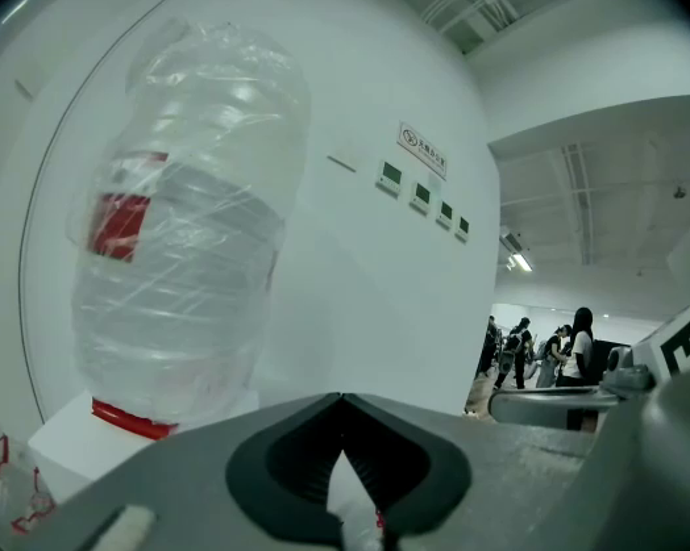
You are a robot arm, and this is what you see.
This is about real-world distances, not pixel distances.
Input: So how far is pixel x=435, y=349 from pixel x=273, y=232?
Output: The distance is about 26.1 inches.
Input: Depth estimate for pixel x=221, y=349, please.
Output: About 6.8 inches from the camera.
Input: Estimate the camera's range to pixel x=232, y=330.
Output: 7.2 inches from the camera.
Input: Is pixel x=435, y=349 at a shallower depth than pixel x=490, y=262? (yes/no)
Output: Yes
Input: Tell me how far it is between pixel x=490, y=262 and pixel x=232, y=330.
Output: It's about 41.7 inches.
